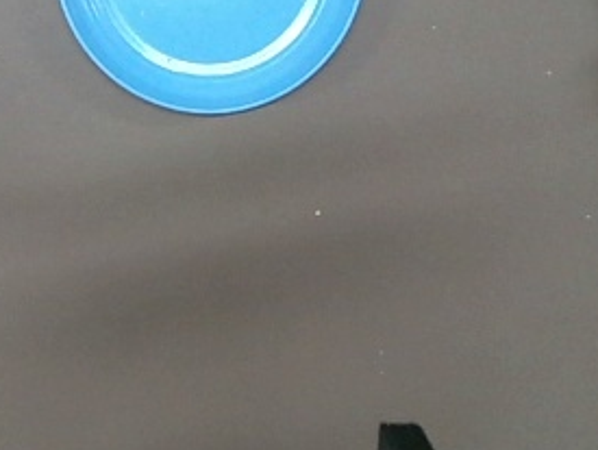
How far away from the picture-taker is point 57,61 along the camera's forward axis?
545 millimetres

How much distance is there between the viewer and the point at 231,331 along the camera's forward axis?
618 mm

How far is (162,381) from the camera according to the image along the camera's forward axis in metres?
0.622

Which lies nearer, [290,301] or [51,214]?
[51,214]

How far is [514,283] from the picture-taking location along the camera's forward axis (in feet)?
2.095

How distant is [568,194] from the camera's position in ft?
2.050

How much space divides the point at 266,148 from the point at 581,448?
0.333 meters

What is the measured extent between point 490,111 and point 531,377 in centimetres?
20.2

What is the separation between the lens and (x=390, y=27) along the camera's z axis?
1.876 feet

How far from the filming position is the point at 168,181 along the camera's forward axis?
1.904 ft

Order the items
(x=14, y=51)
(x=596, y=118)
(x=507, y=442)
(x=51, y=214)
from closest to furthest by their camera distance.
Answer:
(x=14, y=51)
(x=51, y=214)
(x=596, y=118)
(x=507, y=442)

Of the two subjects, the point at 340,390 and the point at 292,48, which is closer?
the point at 292,48

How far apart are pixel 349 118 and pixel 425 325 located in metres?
0.163

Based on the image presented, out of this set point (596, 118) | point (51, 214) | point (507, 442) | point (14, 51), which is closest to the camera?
point (14, 51)

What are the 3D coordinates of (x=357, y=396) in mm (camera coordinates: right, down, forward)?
(41, 124, 647)

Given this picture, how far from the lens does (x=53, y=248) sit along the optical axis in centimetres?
58.2

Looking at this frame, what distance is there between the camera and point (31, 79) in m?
0.546

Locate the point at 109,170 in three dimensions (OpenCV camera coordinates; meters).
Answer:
(-0.131, -0.037, 0.572)

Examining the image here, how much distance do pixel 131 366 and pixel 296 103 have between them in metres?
0.224

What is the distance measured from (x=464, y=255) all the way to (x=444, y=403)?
114mm

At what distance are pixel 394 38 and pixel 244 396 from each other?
27.9 cm

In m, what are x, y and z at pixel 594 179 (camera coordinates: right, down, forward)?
(0.206, -0.034, 0.625)

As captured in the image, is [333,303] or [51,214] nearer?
[51,214]
